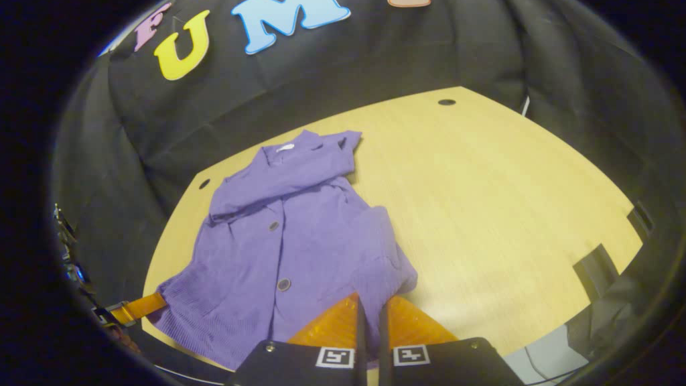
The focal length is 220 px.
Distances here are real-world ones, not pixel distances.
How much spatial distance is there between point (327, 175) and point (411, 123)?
282mm

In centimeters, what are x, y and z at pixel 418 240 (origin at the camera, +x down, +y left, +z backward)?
(6.6, -9.0, -24.3)

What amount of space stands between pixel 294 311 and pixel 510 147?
0.466m

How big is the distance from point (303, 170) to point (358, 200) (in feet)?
0.478

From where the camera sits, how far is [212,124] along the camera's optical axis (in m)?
0.676

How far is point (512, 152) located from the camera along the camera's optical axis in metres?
0.299

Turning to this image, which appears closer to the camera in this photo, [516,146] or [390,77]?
[516,146]

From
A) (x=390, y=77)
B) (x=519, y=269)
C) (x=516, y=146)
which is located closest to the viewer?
(x=519, y=269)

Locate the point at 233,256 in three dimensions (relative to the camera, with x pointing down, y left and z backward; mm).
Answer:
(113, 181, -303)

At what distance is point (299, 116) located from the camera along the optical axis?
27.10 inches

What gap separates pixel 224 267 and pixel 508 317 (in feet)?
1.272

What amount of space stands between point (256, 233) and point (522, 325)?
38.7cm

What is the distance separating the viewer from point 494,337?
0.120 m

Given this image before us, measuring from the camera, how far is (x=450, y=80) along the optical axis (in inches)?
23.00

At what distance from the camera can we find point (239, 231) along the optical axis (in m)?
0.348

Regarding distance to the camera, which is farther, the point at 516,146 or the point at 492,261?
the point at 516,146

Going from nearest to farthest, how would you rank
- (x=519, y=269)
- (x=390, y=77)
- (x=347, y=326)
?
(x=347, y=326), (x=519, y=269), (x=390, y=77)

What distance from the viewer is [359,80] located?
1.963 ft

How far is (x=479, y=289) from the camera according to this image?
0.167 meters

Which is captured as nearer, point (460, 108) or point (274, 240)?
point (274, 240)

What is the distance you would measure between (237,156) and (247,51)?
43.9 centimetres

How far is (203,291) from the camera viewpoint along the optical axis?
0.254 metres

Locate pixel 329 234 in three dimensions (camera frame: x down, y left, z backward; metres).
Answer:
(0.063, 0.018, -0.282)
